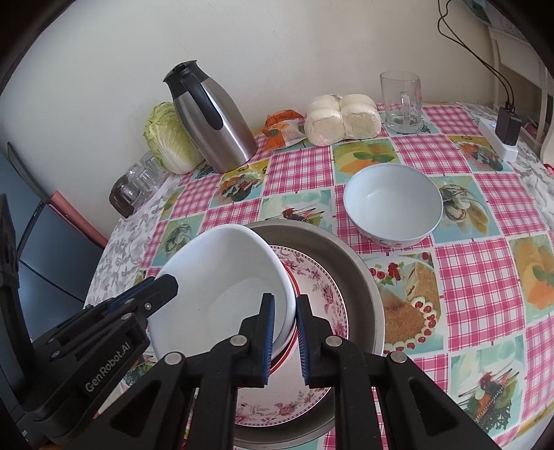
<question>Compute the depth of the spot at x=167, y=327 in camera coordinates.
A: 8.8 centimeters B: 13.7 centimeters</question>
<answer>B: 13.7 centimeters</answer>
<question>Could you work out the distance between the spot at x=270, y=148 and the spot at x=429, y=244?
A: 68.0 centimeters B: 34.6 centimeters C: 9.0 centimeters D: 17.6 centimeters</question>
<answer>B: 34.6 centimeters</answer>
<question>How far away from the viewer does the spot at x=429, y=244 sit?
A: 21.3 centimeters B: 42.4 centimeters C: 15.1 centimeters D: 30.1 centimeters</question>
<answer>A: 21.3 centimeters</answer>
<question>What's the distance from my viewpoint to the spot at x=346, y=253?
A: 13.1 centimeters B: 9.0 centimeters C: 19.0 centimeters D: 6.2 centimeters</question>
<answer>C: 19.0 centimeters</answer>
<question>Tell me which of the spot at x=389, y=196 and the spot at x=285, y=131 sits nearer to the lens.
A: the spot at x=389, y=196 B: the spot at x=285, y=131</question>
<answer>A: the spot at x=389, y=196</answer>
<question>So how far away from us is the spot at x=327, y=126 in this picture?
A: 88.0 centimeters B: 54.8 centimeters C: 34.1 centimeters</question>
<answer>C: 34.1 centimeters</answer>
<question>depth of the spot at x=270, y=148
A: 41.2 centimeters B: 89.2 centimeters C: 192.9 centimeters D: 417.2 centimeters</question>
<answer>A: 41.2 centimeters</answer>
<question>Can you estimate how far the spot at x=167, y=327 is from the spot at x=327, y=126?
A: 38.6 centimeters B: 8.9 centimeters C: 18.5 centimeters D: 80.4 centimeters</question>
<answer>A: 38.6 centimeters</answer>
